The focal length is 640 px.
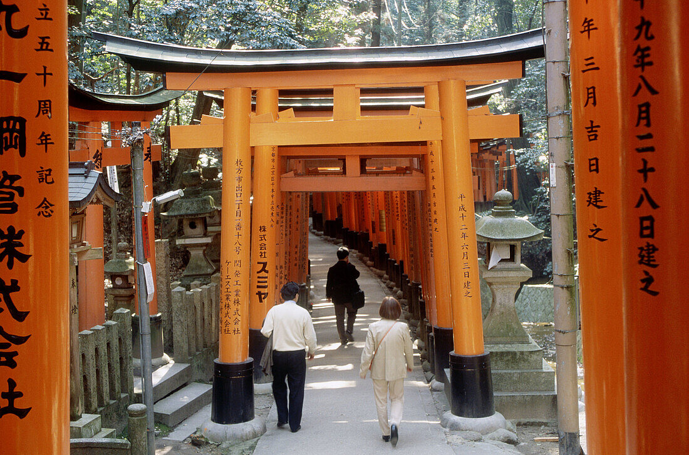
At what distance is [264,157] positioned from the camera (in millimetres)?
8727

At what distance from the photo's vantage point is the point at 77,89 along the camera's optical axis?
873cm

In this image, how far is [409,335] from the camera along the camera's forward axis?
672cm

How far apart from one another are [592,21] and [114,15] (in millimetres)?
14964

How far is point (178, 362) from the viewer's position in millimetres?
9547

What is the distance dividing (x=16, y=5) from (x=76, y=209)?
469cm

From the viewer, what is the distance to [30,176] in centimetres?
304

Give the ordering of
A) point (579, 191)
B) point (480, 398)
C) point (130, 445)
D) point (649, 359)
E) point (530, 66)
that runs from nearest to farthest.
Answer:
point (649, 359), point (579, 191), point (130, 445), point (480, 398), point (530, 66)

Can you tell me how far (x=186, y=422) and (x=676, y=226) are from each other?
298 inches

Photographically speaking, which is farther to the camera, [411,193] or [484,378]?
[411,193]

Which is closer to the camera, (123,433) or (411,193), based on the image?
(123,433)

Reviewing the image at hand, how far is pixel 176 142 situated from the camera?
25.4 ft

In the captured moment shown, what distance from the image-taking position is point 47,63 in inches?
122

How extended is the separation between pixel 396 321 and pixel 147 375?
2.57 meters

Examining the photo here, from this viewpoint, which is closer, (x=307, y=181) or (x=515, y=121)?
(x=515, y=121)

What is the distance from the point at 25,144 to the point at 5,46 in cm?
46

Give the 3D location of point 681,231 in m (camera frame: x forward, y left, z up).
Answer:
(2.13, -1.11, -0.01)

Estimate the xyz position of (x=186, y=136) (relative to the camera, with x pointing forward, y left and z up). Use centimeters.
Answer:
(773, 190, 109)

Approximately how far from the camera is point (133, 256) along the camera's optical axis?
42.2ft

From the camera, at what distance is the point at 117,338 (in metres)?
7.37

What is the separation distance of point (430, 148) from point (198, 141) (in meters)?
3.21

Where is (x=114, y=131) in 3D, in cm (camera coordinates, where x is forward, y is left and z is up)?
(950, 340, 142)

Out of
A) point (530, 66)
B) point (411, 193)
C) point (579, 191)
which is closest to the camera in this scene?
point (579, 191)
